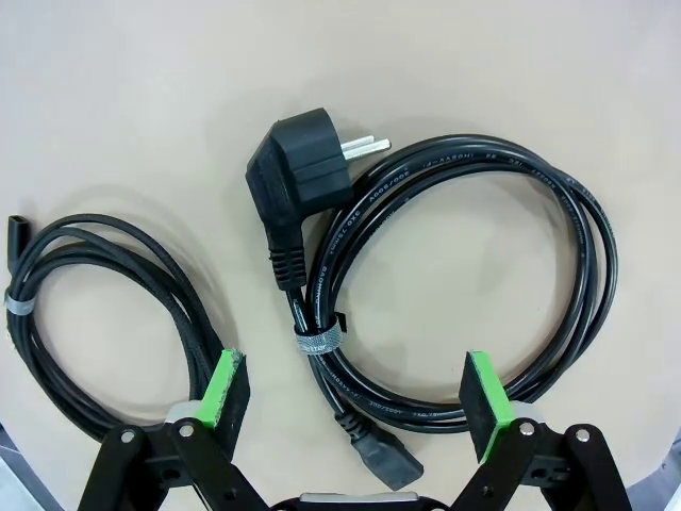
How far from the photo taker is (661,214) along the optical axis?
156 mm

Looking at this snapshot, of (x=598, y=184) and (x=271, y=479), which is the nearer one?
(x=598, y=184)

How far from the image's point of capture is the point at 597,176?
0.152 m

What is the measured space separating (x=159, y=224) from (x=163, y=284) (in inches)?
1.20

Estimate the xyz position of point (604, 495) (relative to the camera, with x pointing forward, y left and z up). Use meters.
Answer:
(0.066, -0.063, -0.055)

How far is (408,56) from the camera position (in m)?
0.141

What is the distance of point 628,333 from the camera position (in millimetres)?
180

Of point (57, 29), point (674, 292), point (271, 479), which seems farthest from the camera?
point (271, 479)

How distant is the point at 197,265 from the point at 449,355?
5.15 inches

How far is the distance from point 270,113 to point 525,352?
6.67 inches

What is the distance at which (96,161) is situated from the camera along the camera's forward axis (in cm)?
15.9

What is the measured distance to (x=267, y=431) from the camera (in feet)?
0.683

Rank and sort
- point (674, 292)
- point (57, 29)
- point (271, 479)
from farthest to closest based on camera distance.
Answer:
1. point (271, 479)
2. point (674, 292)
3. point (57, 29)

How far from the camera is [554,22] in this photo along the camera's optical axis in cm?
13.0

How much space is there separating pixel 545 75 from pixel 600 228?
0.075m

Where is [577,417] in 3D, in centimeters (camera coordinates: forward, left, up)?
(20.0, -14.9, -9.6)

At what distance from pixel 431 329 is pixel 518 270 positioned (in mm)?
50

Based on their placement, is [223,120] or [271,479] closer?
[223,120]

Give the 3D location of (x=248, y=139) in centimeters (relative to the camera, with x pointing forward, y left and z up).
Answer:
(15.5, 4.0, 5.3)

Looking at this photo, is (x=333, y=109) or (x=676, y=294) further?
(x=676, y=294)

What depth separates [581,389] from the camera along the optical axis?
0.632 ft

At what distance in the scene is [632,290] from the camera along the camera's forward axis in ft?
0.560

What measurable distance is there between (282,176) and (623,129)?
0.160m
